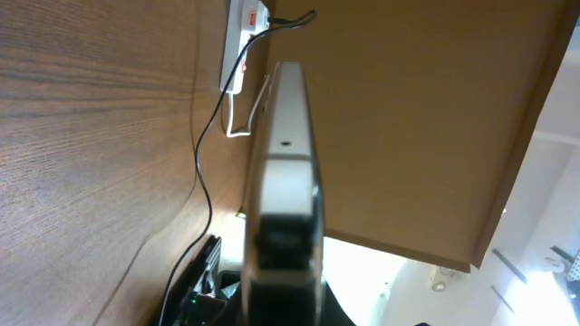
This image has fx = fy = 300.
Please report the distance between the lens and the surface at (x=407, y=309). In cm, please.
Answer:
275 cm
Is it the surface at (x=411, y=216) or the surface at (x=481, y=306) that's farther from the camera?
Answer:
the surface at (x=481, y=306)
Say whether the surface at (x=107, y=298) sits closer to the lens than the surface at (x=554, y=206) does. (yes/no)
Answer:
yes
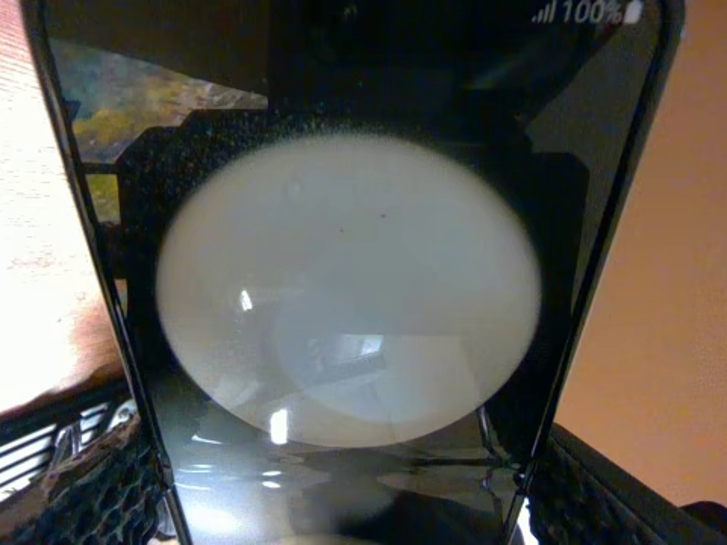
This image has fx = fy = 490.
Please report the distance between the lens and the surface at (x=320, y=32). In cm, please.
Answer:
6 cm
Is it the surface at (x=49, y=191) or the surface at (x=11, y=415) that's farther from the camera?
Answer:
the surface at (x=11, y=415)
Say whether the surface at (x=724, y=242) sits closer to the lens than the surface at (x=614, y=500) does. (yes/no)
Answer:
no
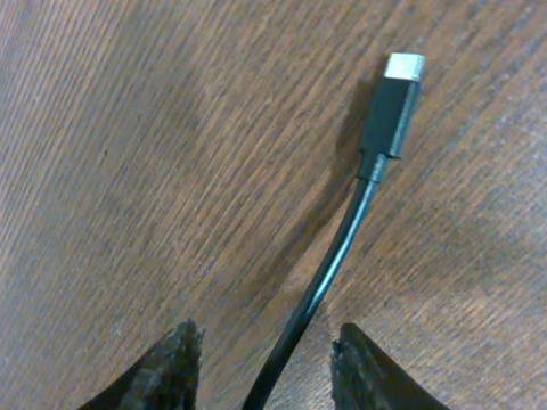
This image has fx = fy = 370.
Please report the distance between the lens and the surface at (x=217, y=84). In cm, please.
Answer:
12 cm
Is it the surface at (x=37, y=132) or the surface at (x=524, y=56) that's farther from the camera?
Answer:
the surface at (x=37, y=132)
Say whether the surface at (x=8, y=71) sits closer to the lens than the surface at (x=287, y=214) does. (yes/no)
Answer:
no
